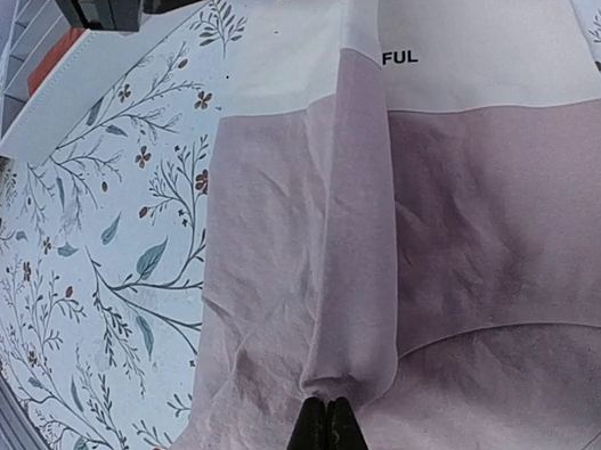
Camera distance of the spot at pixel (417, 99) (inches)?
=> 6.3 in
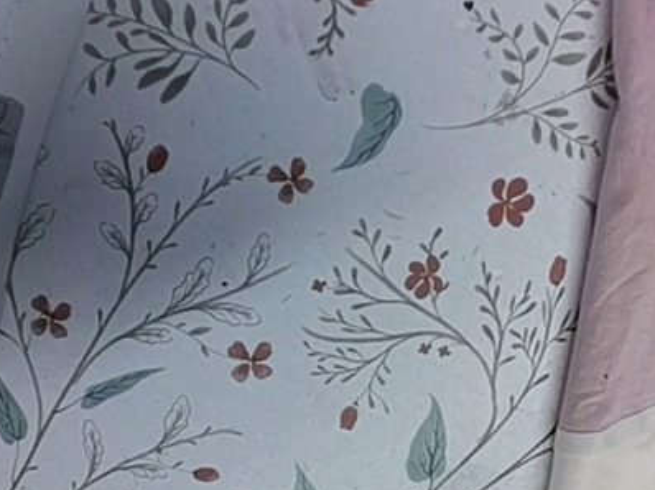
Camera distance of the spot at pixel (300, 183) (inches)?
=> 6.3 in
